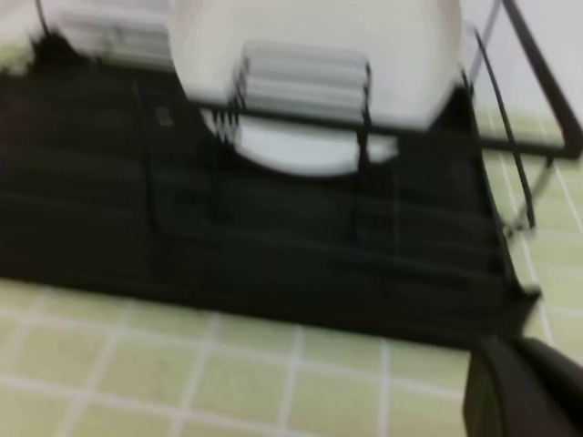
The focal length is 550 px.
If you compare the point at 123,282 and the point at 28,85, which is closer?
the point at 123,282

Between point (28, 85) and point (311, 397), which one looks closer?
point (311, 397)

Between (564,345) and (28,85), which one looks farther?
(28,85)

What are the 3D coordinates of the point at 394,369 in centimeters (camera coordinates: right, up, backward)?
(6.3, -7.5, -30.9)

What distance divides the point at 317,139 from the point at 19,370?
260mm

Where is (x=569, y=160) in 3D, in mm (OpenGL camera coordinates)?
(127, 33, -245)

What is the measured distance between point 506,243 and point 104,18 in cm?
45.5

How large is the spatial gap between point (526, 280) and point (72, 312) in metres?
0.293

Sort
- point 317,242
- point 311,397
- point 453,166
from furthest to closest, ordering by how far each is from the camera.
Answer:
1. point 453,166
2. point 317,242
3. point 311,397

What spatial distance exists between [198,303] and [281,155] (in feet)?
0.506

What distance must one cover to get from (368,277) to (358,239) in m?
0.037

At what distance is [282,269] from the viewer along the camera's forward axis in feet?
1.150

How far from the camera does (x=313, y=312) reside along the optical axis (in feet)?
1.071

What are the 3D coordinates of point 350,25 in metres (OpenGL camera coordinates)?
(0.048, 0.147, -0.391)

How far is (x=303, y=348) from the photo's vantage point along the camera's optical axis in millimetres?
312

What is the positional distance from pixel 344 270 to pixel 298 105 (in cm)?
13.9

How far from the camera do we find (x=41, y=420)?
0.260 m

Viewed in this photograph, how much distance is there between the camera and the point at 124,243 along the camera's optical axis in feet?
1.161

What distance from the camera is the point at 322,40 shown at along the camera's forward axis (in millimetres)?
399

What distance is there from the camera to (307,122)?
266 millimetres

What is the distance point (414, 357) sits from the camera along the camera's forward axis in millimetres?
318

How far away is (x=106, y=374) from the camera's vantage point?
28.3 centimetres

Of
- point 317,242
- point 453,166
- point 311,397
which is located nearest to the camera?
point 311,397
